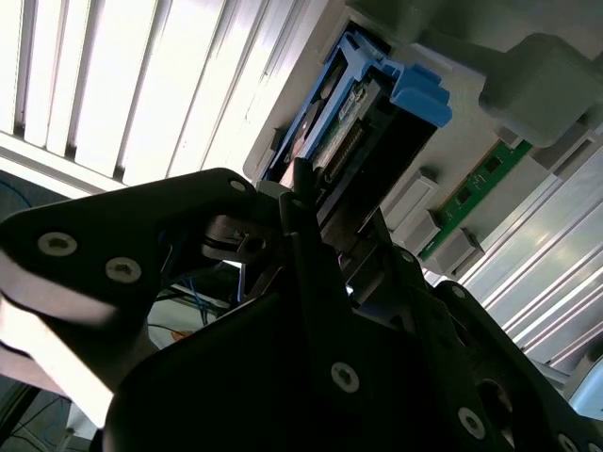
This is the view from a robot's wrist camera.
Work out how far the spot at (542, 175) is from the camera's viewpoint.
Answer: 284 millimeters
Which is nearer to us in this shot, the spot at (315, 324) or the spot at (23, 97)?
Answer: The spot at (315, 324)
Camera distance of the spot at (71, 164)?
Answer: 304 millimeters
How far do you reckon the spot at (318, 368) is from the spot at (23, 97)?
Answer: 326 millimeters
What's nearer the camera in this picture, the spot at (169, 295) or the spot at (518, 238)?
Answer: The spot at (518, 238)
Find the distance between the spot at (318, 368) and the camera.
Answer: 65 millimeters
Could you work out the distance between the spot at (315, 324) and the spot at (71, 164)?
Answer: 307 millimeters
